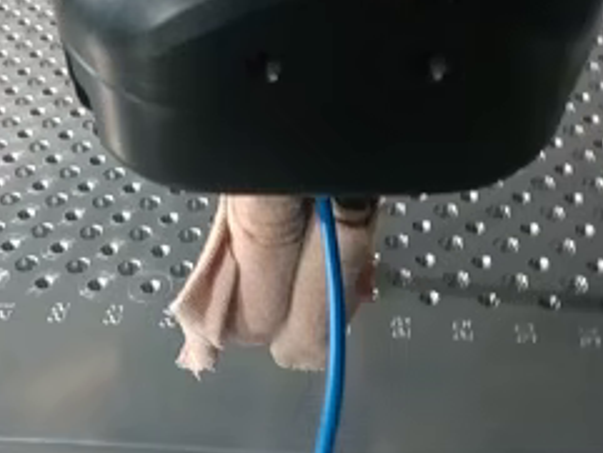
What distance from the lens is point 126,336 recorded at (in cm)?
25.4

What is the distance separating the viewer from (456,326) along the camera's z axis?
260mm

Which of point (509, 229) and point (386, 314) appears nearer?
point (386, 314)

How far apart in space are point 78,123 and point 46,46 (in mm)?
91

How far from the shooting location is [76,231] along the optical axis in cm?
29.9

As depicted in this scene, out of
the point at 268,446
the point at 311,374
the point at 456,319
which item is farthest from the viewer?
the point at 456,319

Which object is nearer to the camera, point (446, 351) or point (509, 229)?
point (446, 351)

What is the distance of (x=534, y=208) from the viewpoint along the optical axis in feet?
1.024

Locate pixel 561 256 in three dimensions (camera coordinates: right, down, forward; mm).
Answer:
(96, 11, 290)

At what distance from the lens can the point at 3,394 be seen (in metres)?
0.231

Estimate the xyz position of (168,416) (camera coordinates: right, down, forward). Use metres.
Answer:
(-0.040, 0.058, 0.226)

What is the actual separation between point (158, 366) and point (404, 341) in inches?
3.21

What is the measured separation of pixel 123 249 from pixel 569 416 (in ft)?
0.549

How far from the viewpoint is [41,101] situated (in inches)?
14.93

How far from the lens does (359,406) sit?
23.2cm

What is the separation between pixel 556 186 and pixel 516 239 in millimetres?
41

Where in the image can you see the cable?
(329, 421)

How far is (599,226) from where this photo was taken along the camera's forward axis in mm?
304
